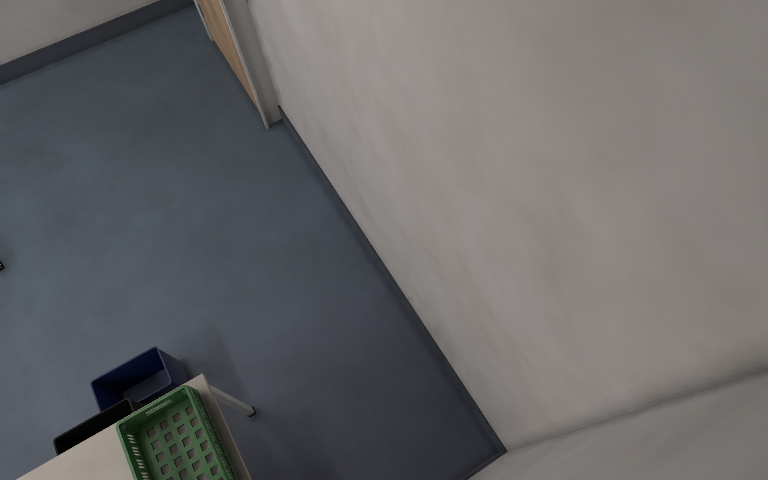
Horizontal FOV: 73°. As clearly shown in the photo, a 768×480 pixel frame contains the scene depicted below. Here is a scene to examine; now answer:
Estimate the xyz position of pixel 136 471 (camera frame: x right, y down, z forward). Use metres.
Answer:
(-0.742, 0.694, 1.559)

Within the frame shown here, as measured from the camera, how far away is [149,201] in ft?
9.613

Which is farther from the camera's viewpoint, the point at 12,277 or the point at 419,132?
the point at 12,277

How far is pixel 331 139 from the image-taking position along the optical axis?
225.8 cm

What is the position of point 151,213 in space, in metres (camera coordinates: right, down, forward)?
(-1.295, -0.148, 2.896)

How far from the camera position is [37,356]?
256.6 centimetres

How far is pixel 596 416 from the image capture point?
1202 millimetres

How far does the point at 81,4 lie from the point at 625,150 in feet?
11.823

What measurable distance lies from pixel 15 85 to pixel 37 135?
47.3 cm

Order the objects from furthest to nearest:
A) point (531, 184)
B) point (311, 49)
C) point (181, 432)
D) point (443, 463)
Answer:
1. point (443, 463)
2. point (311, 49)
3. point (181, 432)
4. point (531, 184)

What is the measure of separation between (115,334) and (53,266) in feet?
1.838

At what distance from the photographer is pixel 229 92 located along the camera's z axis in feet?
10.678

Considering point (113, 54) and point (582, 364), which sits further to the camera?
point (113, 54)

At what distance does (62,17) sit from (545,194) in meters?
3.484

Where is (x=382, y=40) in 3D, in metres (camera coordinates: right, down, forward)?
(-0.004, -0.470, 1.225)

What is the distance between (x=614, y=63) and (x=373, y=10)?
70.4cm

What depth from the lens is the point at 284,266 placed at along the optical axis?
2.738 metres

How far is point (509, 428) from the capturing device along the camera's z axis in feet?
6.534

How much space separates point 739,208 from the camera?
57.4 cm

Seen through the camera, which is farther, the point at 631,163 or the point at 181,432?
the point at 181,432

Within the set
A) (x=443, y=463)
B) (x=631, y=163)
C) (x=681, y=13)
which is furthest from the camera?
(x=443, y=463)

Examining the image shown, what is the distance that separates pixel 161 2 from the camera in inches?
136.32

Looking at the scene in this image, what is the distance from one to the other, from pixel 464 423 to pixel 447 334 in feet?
1.724
